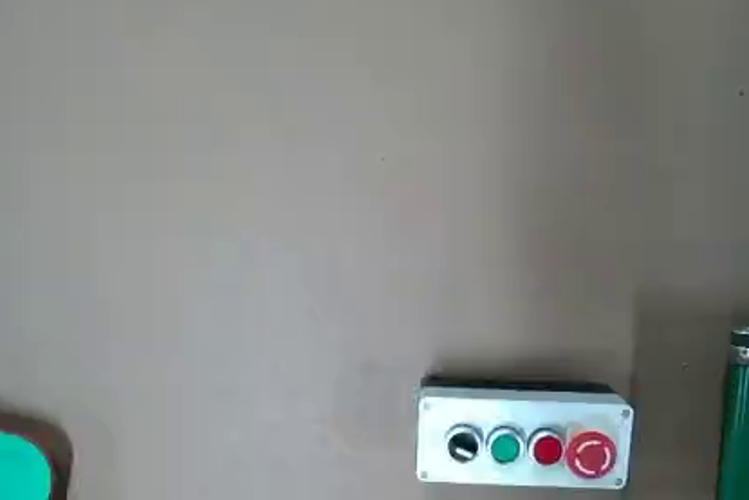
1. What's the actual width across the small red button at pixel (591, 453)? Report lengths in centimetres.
3.8
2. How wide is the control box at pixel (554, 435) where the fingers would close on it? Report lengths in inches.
3.1
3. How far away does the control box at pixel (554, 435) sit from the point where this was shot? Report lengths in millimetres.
552
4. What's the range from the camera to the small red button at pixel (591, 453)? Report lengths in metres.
0.544
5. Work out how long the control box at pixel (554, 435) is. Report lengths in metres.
0.168
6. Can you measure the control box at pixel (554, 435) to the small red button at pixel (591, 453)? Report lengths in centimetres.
3.1
